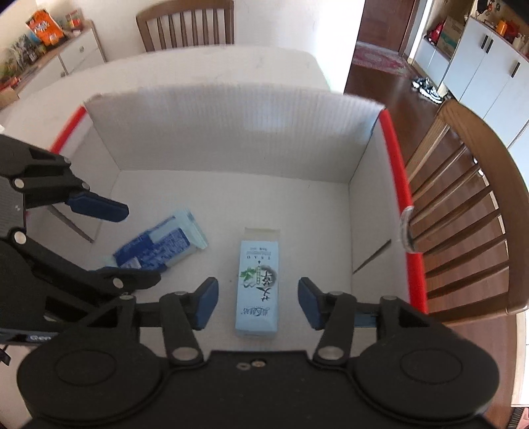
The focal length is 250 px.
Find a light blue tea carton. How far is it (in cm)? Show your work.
Pixel: (258, 286)
Endpoints: (238, 281), (278, 283)
Span in pixels = √((278 − 238)² + (283 − 281)²) = 40 px
Physical span ≈ 2.9 cm
Distance = focal length × physical span ÷ span in pixels = 250 × 2.9 ÷ 40 = 18.1 cm
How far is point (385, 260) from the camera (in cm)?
14.3
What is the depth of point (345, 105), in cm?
16.6
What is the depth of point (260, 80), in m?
0.346
